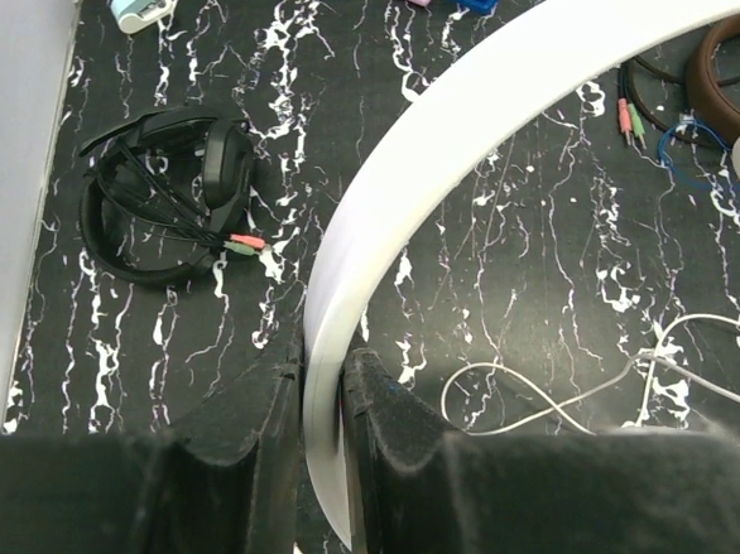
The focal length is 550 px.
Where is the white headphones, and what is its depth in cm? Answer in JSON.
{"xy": [435, 145], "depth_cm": 9.3}
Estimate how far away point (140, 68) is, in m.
0.611
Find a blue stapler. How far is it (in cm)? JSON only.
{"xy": [140, 4], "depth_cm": 60.2}
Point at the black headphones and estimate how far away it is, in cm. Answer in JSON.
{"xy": [188, 133], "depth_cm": 52.2}
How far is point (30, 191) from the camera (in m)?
0.583
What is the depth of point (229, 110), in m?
0.581
